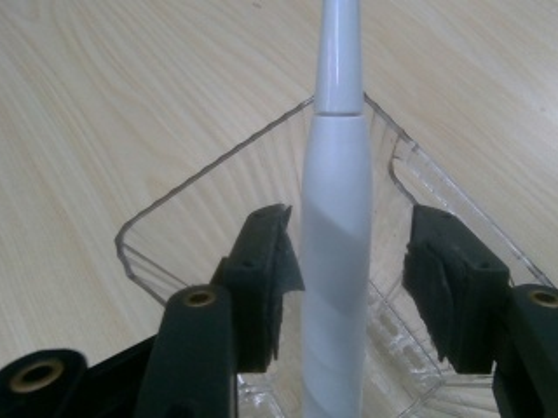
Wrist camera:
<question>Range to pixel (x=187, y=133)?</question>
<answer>26.7 cm</answer>
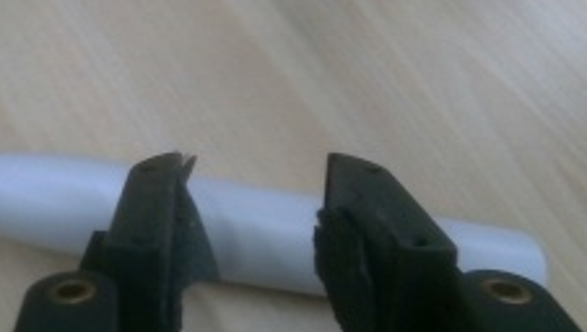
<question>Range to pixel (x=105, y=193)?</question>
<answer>13.2 cm</answer>
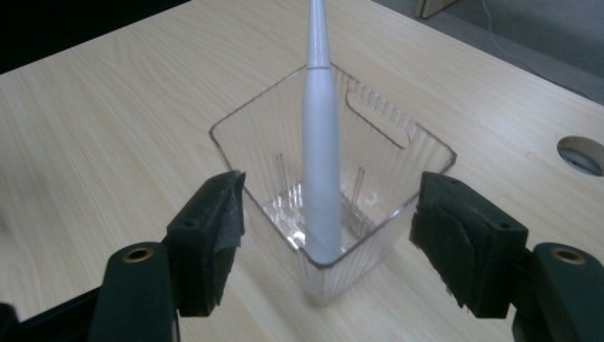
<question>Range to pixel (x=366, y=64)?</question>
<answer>38.7 cm</answer>
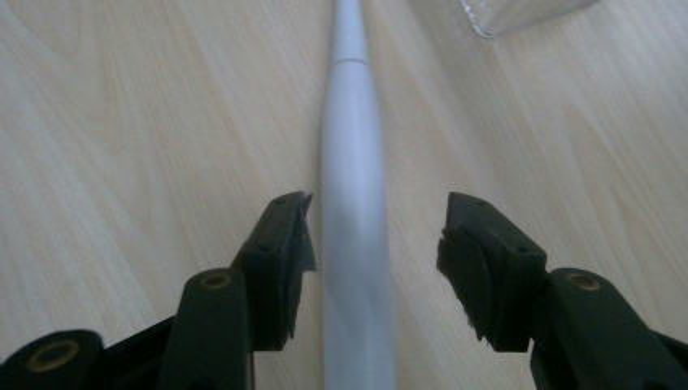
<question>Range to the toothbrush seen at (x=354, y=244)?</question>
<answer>13.1 cm</answer>
